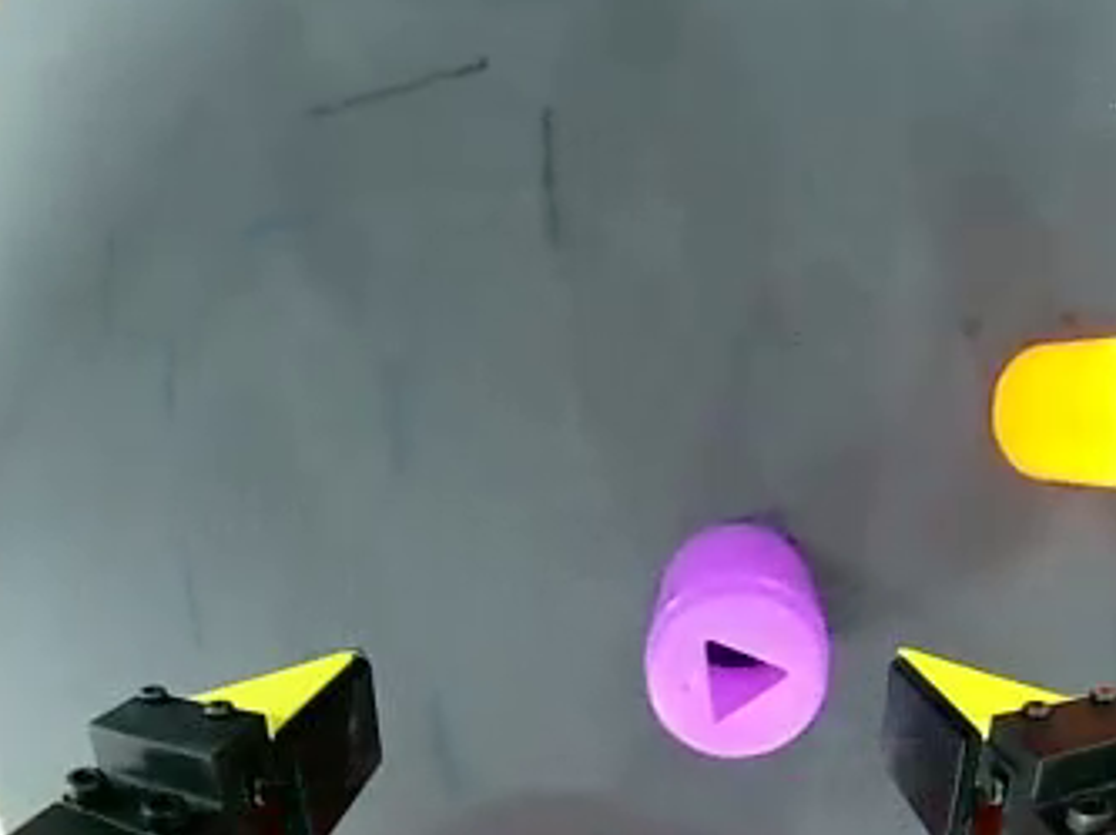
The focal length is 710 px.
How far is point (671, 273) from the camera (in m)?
0.161
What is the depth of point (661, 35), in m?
0.160
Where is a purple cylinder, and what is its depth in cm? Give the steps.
Location: (735, 632)
Edge pixels: (648, 640), (829, 640)
Apparent span = 829 − 648 = 181 px
True span ≈ 2.9 cm
Distance from the camera = focal length × true span ÷ apparent span = 710 × 2.9 ÷ 181 = 11.4 cm
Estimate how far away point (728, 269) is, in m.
0.159
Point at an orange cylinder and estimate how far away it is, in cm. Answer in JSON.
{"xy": [1114, 414], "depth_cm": 10.2}
